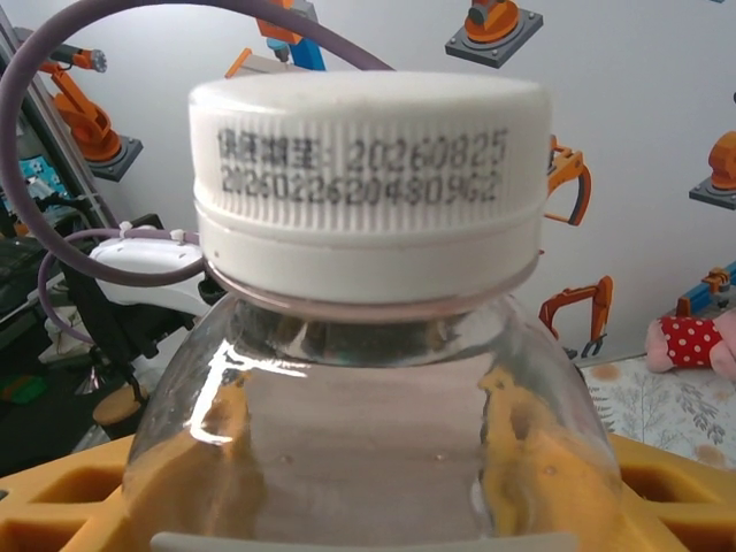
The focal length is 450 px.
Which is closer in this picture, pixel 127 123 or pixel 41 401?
pixel 127 123

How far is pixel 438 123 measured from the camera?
53 mm

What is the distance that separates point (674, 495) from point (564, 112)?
64.2 cm

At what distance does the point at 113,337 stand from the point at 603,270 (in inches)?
27.10

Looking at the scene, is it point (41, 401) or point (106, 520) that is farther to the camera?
point (41, 401)

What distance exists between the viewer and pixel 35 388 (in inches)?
101.28

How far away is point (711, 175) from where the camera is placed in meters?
0.65

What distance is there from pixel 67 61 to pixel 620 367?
90.3cm

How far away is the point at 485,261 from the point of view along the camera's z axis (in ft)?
0.20

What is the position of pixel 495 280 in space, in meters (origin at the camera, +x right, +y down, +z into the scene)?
(0.018, 0.001, 0.064)

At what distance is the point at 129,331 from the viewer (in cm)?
42.4

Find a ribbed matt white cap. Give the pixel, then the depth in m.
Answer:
(366,173), 0.054 m

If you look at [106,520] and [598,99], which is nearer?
[106,520]

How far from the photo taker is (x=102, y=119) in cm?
63.9

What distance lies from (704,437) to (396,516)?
669 mm

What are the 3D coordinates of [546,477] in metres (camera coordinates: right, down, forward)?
(0.025, 0.028, 0.063)

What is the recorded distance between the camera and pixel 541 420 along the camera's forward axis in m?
0.07

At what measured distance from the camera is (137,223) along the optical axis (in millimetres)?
419
